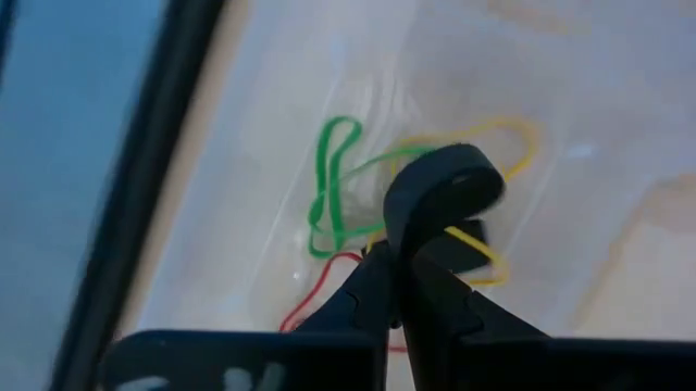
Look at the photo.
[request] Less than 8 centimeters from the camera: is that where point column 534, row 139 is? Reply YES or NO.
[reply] NO
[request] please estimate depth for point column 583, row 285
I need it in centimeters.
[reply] 17.5 centimeters
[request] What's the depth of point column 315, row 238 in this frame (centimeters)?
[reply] 19.1 centimeters
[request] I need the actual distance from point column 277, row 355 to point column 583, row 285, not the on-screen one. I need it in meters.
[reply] 0.189 meters
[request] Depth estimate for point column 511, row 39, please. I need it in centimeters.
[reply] 17.0 centimeters
